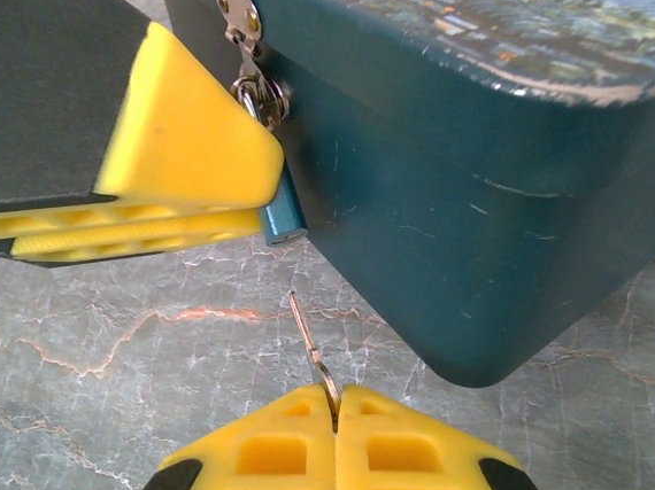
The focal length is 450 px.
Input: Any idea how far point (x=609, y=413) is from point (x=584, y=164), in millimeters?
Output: 118mm.
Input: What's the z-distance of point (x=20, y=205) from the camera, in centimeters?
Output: 7.5cm.
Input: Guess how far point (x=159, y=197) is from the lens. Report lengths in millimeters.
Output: 84mm.
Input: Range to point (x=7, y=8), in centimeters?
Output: 7.8cm.
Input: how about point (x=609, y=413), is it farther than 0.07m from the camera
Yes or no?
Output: Yes.
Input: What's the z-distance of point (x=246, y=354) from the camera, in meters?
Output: 0.211m.
